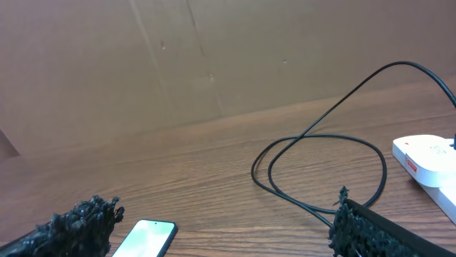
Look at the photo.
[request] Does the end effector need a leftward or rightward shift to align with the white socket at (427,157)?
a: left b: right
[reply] b
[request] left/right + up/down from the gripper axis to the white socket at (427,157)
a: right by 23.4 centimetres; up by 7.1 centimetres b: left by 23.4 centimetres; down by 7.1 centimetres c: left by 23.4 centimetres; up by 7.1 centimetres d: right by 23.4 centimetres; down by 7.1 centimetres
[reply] d
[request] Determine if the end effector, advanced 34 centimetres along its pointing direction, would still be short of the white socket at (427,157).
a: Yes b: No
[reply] b
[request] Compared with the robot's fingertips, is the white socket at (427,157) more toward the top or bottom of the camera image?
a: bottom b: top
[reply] b
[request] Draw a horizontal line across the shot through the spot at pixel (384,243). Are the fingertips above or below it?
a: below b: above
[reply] b
